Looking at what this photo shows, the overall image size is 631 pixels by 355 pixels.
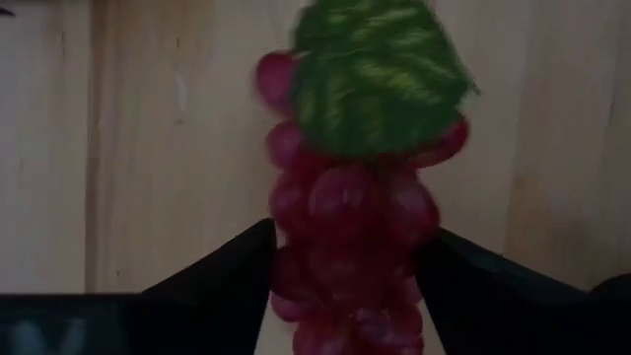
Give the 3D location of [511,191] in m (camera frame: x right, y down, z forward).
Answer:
(0.084, 0.005, 0.138)

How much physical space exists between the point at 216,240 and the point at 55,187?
0.06 m

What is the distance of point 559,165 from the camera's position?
14.0 centimetres

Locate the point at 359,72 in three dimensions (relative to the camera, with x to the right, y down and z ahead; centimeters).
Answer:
(1.0, -2.6, 7.7)

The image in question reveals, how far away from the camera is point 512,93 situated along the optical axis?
13.6 centimetres

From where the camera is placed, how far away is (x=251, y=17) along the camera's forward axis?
12.8cm

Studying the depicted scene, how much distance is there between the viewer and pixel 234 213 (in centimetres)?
13.6

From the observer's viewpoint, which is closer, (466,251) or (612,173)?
(466,251)

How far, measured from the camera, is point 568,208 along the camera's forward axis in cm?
14.2

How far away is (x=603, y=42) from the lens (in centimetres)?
13.9

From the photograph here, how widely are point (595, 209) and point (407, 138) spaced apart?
0.414 feet

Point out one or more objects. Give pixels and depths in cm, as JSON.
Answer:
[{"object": "green leaf", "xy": [380, 73], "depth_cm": 7.6}]

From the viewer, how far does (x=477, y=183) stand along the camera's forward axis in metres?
0.14

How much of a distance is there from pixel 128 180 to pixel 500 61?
0.529 feet

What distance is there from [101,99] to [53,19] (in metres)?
0.03

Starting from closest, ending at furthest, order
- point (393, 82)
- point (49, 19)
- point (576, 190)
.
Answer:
point (393, 82) < point (49, 19) < point (576, 190)

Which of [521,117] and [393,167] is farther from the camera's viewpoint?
[521,117]

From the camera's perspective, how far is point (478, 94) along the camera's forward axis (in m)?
0.14
